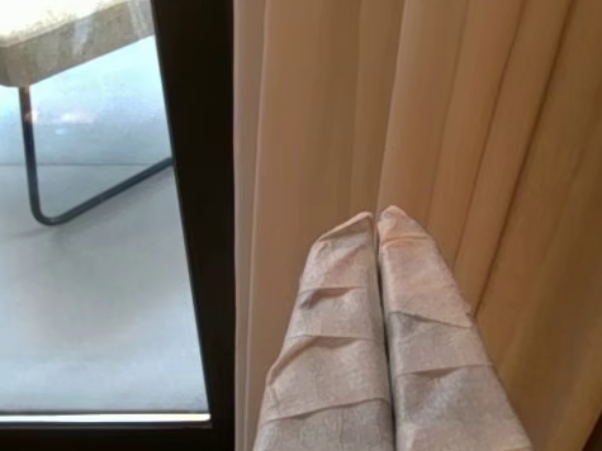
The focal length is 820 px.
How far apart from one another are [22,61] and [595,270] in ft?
3.381

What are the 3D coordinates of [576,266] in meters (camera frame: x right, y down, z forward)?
(0.186, 0.029, 0.549)

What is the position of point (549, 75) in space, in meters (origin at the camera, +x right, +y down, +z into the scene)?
(0.141, -0.084, 0.468)

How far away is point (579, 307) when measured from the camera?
55.3 cm

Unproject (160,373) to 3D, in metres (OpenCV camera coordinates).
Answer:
(-0.220, 0.237, 1.295)

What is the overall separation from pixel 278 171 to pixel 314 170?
26mm

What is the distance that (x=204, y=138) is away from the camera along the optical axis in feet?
2.671

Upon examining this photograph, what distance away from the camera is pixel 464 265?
556mm

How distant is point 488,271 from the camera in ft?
1.869

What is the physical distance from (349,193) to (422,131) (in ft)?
0.378

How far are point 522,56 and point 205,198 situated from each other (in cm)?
47.1

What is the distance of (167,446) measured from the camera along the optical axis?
1223 mm

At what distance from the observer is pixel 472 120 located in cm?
47.3

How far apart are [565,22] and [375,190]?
7.12 inches

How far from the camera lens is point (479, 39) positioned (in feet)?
1.426

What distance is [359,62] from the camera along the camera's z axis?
52.4 centimetres

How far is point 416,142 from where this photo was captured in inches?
19.23

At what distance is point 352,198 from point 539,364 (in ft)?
0.628
